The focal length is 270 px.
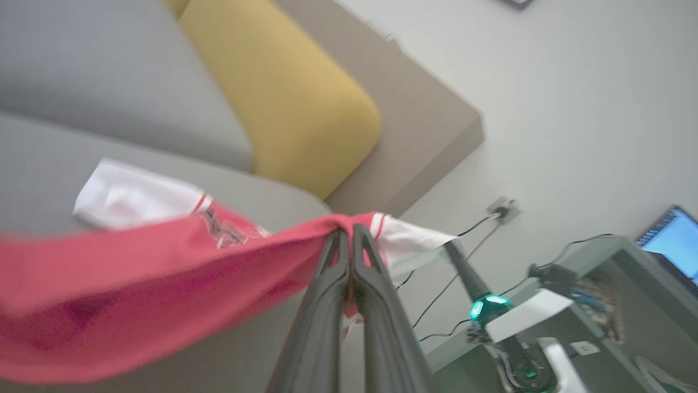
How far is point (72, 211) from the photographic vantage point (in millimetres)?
282

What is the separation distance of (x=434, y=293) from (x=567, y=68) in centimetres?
100.2

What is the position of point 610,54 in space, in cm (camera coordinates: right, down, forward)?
(95.0, -51.6, 94.6)

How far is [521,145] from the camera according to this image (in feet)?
3.40

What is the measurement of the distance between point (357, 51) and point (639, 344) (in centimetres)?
140.8

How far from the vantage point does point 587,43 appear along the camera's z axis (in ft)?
3.25

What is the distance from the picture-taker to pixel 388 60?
109.2cm

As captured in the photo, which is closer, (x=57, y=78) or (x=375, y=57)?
(x=57, y=78)

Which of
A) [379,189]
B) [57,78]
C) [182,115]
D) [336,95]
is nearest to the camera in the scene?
[57,78]

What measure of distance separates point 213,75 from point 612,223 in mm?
1542

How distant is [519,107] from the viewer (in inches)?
41.95

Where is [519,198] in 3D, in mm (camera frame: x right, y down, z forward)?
(638, 8, 1003)

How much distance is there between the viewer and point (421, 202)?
117.3 centimetres

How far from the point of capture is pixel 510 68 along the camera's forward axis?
1.11m

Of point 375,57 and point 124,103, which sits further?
point 375,57

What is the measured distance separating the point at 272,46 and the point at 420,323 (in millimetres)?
1176

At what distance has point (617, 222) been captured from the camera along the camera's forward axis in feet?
2.80
